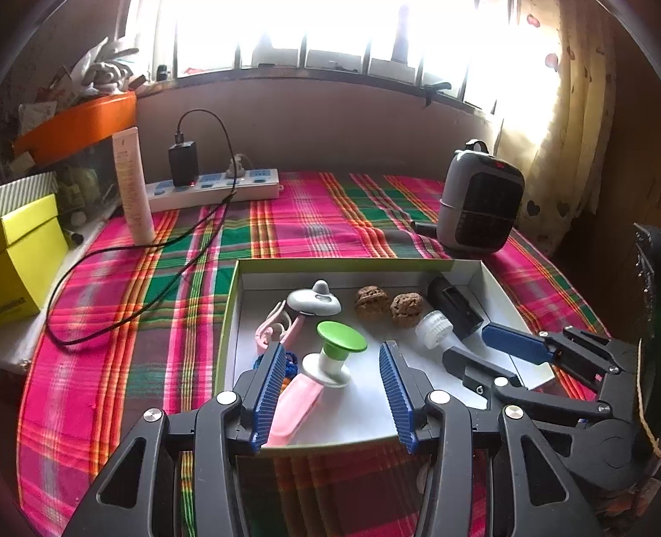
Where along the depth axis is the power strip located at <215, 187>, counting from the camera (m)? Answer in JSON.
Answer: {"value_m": 0.345}
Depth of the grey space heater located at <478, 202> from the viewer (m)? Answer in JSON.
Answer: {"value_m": 0.265}
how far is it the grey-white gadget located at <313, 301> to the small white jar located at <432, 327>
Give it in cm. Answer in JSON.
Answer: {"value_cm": 9.2}
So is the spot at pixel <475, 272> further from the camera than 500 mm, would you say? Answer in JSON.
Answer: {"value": false}
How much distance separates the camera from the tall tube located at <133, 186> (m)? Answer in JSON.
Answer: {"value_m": 0.219}
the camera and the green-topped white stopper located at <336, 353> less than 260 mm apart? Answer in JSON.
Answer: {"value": true}
